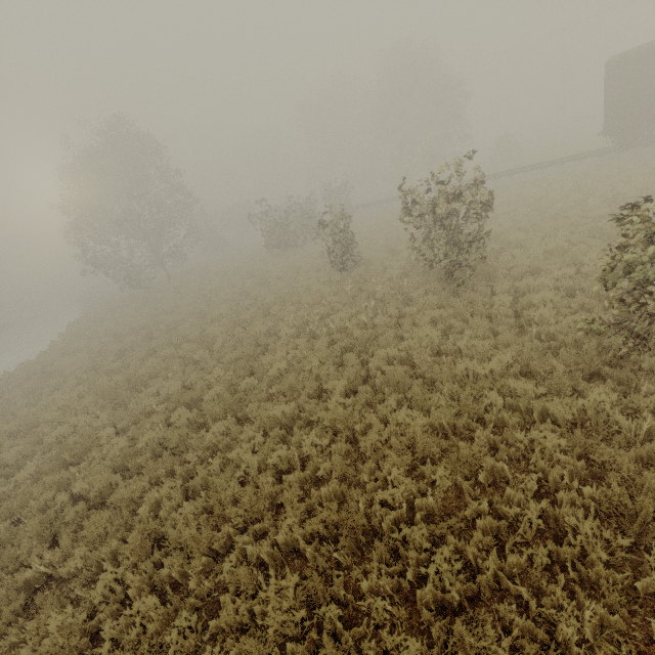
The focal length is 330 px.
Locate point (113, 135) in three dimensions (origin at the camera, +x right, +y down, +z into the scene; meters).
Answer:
(-16.99, -15.21, 25.95)

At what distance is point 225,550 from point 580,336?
7697 mm

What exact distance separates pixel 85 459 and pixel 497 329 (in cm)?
1161

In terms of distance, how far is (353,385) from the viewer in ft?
27.0

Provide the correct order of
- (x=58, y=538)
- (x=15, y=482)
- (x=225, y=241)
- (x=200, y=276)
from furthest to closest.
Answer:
(x=225, y=241), (x=200, y=276), (x=15, y=482), (x=58, y=538)

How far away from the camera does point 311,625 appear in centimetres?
422

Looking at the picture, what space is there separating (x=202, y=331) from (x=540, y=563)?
598 inches

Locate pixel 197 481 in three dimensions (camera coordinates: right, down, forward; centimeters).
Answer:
(-268, 316, 673)

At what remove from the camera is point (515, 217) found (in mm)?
15789

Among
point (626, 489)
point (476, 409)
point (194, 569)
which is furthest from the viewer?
point (476, 409)

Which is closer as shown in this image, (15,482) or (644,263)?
(644,263)

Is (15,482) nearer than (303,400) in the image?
No

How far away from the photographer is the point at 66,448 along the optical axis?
29.9ft

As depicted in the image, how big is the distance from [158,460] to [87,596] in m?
2.71

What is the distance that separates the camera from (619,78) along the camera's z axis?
17703 mm

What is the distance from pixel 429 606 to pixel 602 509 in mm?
2445

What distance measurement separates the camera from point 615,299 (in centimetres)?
571

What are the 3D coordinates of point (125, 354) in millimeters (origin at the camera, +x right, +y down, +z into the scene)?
(-10241, 1374, 16594)

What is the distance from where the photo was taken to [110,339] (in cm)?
2038

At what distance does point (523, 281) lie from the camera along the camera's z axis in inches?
363

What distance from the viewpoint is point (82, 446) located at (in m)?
9.30

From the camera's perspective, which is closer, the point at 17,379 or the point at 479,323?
the point at 479,323

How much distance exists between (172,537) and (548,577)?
18.8 ft
